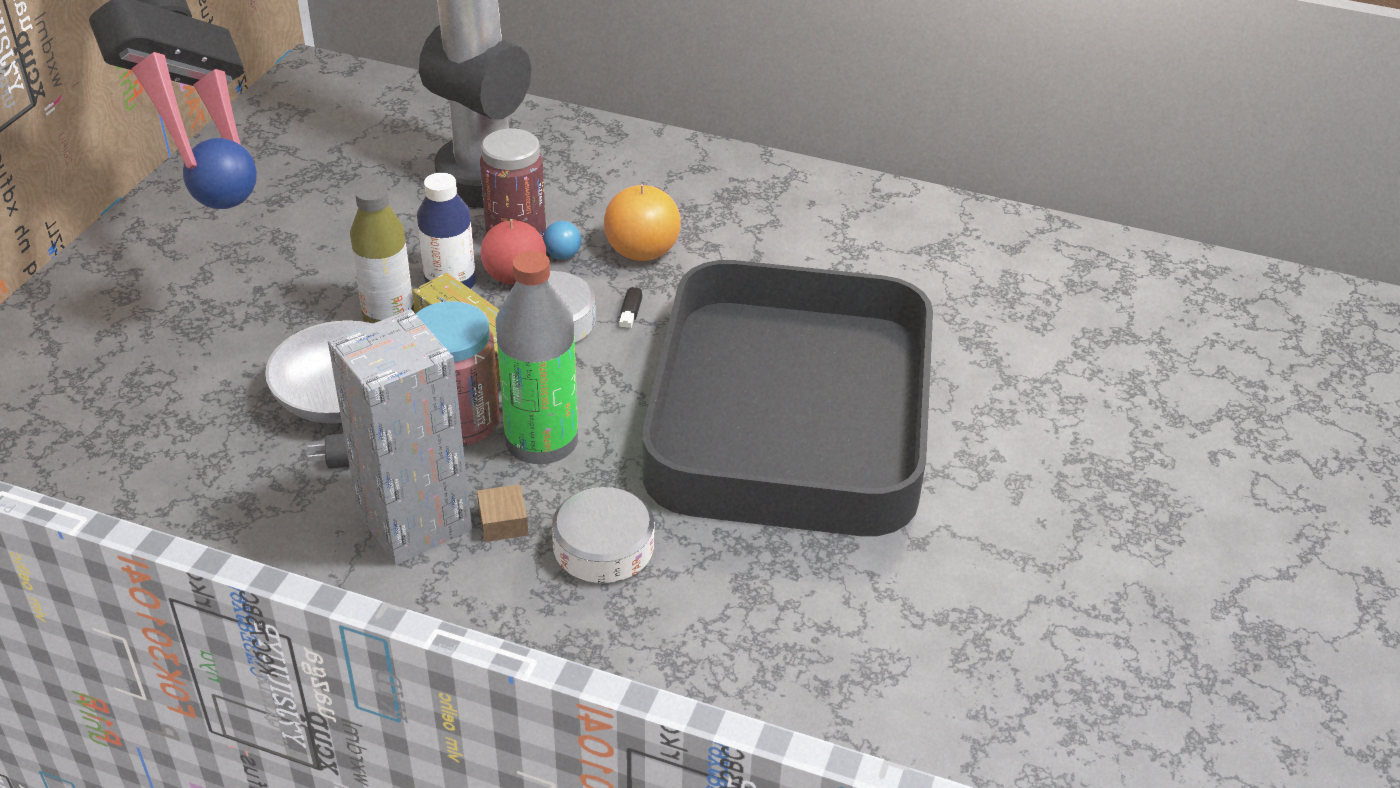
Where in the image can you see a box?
(402, 434)

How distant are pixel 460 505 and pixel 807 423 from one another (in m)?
0.334

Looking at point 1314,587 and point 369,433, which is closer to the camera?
point 369,433

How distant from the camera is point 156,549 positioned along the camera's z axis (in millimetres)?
847

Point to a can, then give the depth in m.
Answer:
(603, 535), 1.285 m

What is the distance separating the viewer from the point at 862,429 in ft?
4.708

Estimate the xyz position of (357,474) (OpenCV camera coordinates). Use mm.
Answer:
(-283, 67, 1293)

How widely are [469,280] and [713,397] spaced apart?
11.55 inches

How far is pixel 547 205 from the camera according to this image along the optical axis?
1694 mm

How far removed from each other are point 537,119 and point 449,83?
0.751 feet

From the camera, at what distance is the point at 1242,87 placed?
1611mm

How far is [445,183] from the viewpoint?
150.8 centimetres

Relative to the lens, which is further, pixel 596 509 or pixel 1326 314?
pixel 1326 314

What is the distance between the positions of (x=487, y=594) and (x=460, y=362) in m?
0.204

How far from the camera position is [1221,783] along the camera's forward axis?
1.160 m

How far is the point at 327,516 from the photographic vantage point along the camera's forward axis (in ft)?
4.402

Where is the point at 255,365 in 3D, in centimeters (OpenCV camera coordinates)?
(-42.3, -2.7, 148.6)

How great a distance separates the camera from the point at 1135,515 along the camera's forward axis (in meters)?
1.365

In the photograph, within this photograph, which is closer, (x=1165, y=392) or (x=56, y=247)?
(x=1165, y=392)
